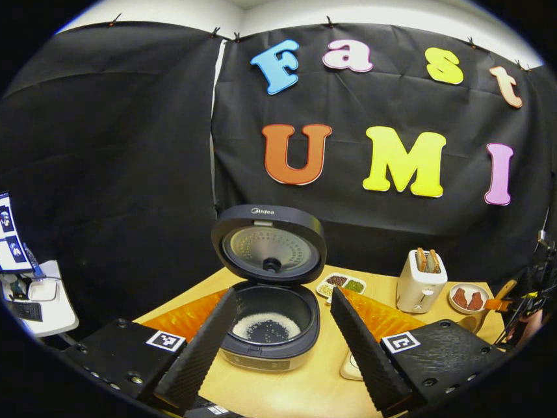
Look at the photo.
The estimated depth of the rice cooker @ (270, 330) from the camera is 414 millimetres.
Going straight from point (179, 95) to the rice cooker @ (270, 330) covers 1070 millimetres.
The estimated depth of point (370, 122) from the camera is 696 millimetres.
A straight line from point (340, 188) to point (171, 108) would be 852 millimetres long.
